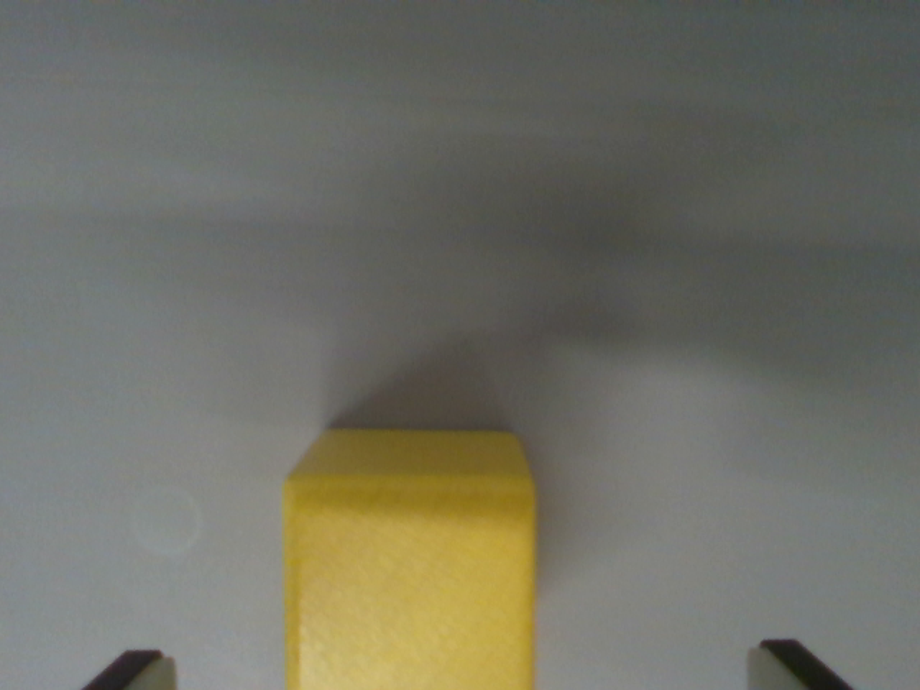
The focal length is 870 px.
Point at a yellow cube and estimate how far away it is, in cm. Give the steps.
Pixel: (410, 523)
Edge pixels: (285, 559), (534, 559)
Size in the image = 534 − 285 = 249 px
Real size ≈ 4.4 cm
Depth = focal length × real size ÷ size in the image = 870 × 4.4 ÷ 249 = 15.4 cm
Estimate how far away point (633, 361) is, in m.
0.20
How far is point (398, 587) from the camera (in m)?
0.15
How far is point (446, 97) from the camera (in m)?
0.19
